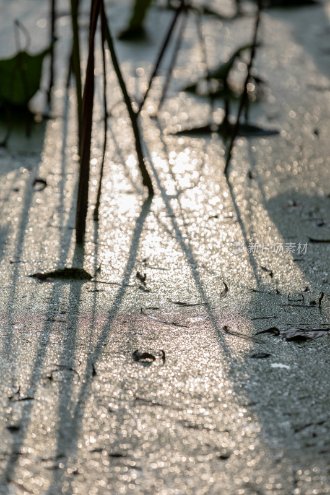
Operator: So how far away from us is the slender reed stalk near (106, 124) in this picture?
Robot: The depth at the slender reed stalk near (106, 124) is 45.0 inches.
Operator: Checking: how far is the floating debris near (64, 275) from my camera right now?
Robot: Looking through the camera, the floating debris near (64, 275) is about 42.7 inches away.
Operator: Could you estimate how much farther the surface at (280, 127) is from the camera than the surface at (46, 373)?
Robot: How much farther the surface at (280, 127) is than the surface at (46, 373) from the camera: 26.1 inches.
